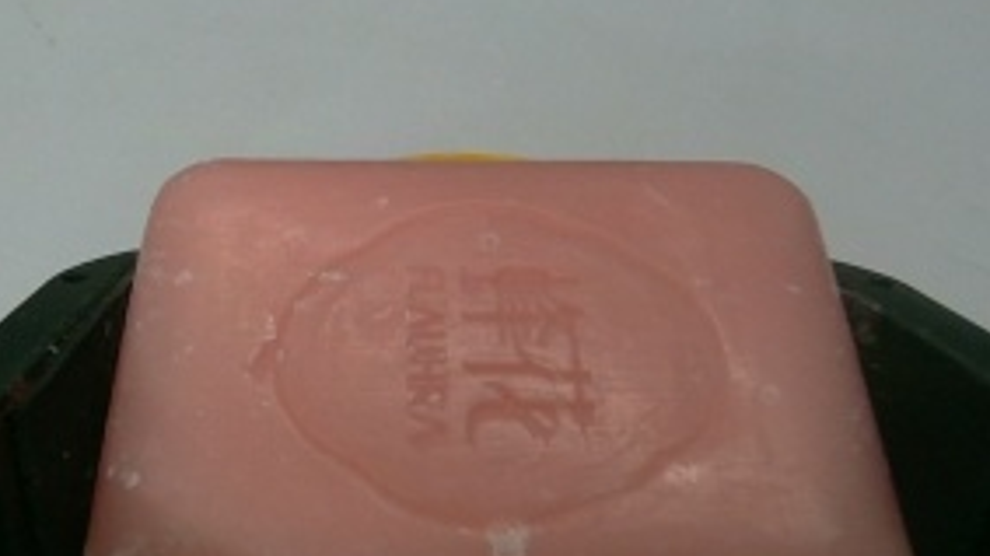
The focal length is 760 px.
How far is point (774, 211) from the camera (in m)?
0.082
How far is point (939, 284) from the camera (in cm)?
20.5
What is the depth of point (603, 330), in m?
0.074
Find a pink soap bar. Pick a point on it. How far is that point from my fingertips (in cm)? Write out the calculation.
Where the fingertips would meet: pixel (461, 309), depth: about 11.2 cm
Pink soap bar: pixel (491, 431), depth: about 6.9 cm
Forward = object depth - fingertip depth = 6.9 - 11.2 = -4.3 cm
Right of the fingertips: about -0.1 cm
Down from the fingertips: about 0.9 cm
Total distance = sqrt(forward^2 + right^2 + down^2) = sqrt((-4.3)^2 + (-0.1)^2 + 0.9^2) = 4.4 cm
